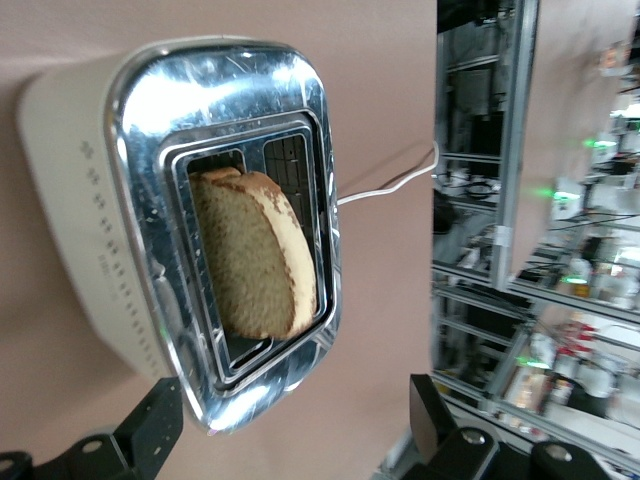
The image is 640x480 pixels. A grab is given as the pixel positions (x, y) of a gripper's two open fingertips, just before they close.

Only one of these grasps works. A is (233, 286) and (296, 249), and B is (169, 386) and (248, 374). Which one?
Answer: A

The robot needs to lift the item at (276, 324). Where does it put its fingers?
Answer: [[216, 283], [304, 230]]

